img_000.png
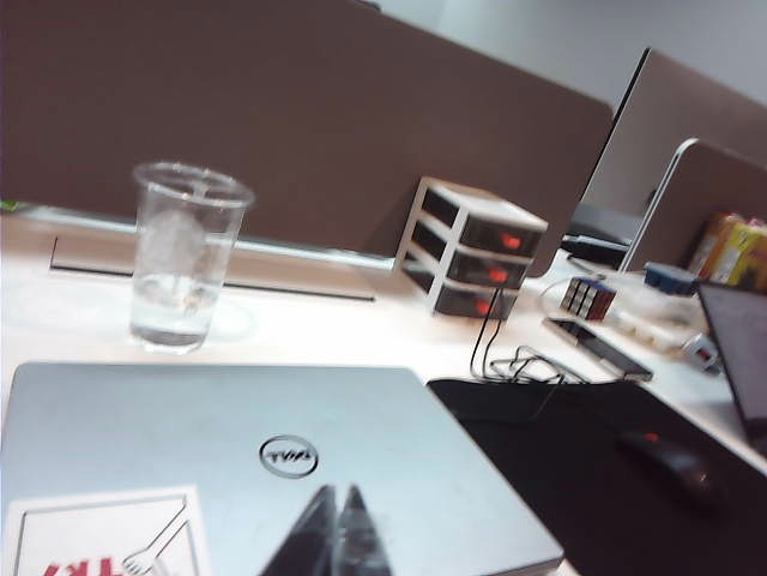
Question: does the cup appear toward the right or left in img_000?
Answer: left

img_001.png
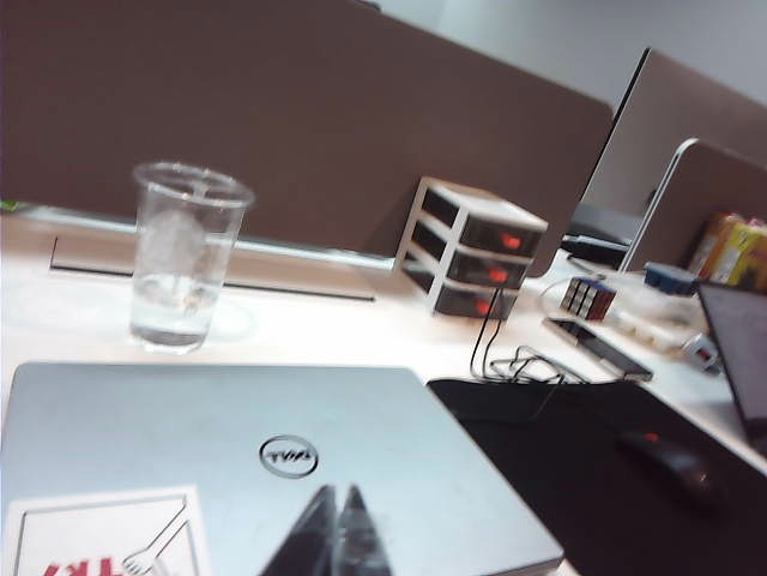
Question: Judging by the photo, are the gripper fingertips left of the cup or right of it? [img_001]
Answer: right

